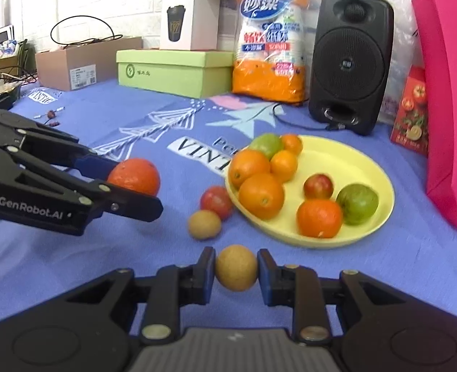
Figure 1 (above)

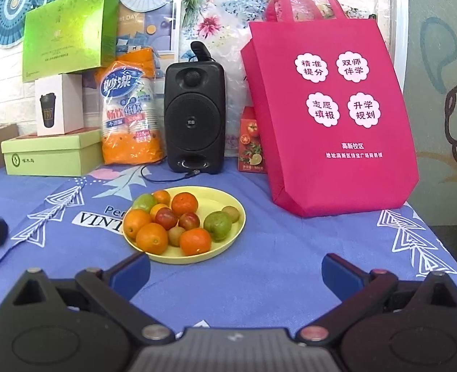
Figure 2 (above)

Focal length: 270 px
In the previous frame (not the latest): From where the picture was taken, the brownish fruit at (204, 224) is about 0.22 meters away.
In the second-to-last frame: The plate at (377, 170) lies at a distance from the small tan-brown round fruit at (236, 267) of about 0.24 meters.
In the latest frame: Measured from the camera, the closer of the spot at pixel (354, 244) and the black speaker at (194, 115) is the spot at pixel (354, 244).
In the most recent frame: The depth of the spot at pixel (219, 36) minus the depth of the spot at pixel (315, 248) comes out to 0.21 meters.
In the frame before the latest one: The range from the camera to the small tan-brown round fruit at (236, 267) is 0.12 meters.
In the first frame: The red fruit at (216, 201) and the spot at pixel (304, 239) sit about 0.08 meters from each other.
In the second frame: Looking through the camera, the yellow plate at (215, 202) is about 0.46 meters away.
